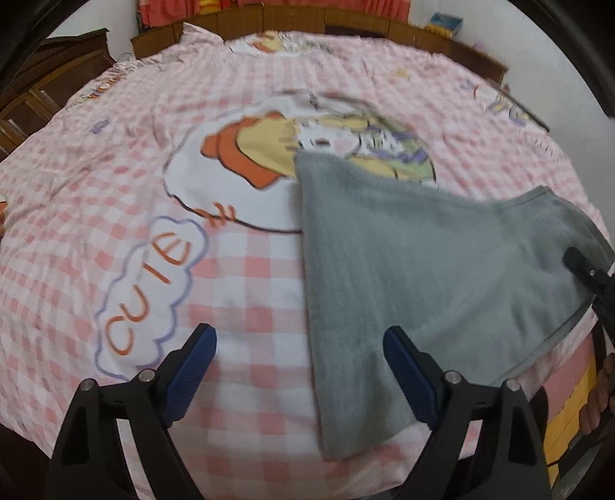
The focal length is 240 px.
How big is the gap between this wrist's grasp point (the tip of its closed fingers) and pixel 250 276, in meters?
0.044

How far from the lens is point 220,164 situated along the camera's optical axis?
21.2 cm

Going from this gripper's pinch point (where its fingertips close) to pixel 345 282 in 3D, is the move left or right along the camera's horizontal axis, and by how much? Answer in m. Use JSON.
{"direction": "right", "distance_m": 0.030}

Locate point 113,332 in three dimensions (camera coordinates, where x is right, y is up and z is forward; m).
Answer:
(-0.132, -0.050, 0.126)

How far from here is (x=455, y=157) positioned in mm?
261

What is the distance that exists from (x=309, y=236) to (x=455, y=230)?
5.27 inches

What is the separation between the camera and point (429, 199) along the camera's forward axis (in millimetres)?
175

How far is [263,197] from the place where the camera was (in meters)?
0.186

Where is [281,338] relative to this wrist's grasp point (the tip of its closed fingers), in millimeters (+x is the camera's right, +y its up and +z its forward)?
(-9, -10, 3)

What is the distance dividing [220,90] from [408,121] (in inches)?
12.43

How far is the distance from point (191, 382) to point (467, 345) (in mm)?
171

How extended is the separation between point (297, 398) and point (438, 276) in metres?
0.129

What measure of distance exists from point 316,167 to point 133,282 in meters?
0.164

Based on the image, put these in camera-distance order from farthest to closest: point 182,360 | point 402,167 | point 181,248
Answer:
point 402,167 > point 181,248 > point 182,360

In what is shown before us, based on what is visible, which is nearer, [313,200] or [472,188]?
[313,200]

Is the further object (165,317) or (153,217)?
(153,217)

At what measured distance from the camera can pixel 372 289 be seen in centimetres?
14.4

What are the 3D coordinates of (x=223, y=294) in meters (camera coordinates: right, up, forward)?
(-0.047, -0.020, 0.143)

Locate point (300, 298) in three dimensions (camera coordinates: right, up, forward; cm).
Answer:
(0.2, -2.1, 14.2)

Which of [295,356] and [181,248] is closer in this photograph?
[295,356]

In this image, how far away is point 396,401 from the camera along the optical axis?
0.381 feet

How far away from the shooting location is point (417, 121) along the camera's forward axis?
28.2 cm

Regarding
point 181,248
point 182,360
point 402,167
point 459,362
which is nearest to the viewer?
point 182,360

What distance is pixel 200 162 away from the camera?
221mm

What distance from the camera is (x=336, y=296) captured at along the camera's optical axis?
0.461ft

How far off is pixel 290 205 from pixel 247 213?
3.4 cm

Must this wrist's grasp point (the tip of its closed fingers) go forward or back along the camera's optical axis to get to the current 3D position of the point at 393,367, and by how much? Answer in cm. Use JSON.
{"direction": "back", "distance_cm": 3.6}
